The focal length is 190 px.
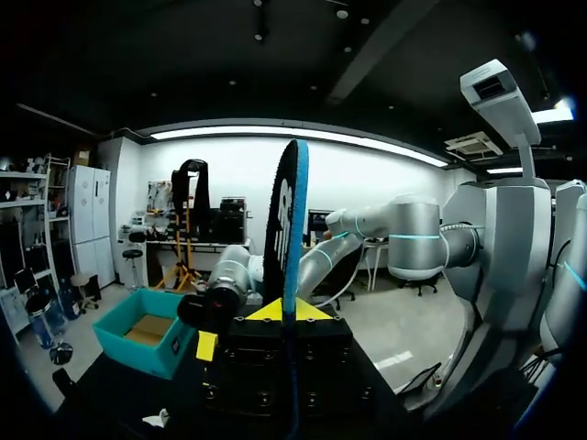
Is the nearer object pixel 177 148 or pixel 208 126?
pixel 208 126

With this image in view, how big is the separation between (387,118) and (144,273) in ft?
16.149

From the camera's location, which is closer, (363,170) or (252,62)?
(252,62)

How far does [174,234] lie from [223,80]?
2.585m

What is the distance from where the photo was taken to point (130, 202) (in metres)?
2.644

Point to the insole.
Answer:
(291, 211)

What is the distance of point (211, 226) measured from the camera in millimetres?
2636

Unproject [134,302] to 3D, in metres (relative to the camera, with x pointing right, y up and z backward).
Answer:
(-0.692, -0.340, -0.590)

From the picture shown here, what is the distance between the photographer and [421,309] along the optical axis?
205.5 cm

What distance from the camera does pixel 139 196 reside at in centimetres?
281.7

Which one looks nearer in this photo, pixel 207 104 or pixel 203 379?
pixel 203 379

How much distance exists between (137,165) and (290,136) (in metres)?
3.009

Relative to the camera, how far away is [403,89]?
2171mm

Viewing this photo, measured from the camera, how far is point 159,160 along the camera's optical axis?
2848 millimetres

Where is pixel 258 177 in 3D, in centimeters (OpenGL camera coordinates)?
(-55.8, 78.3, -310.7)

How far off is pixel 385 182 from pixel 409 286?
2019 mm

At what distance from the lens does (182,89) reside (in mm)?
2357

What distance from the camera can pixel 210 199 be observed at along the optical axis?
3014 mm
